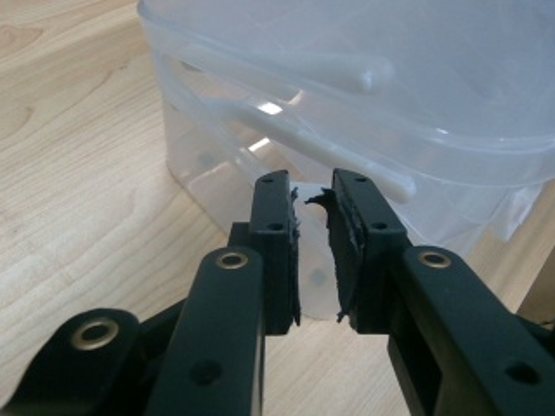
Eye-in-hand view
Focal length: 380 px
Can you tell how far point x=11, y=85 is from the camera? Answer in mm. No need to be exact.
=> 273
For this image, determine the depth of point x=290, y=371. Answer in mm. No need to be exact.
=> 235
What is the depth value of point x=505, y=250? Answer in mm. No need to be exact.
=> 315
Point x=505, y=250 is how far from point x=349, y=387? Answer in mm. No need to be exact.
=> 184
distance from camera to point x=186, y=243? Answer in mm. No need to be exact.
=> 255
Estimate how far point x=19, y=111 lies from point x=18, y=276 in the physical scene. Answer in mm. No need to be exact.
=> 120
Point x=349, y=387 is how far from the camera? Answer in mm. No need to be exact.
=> 239
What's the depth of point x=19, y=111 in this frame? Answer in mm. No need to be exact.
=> 266
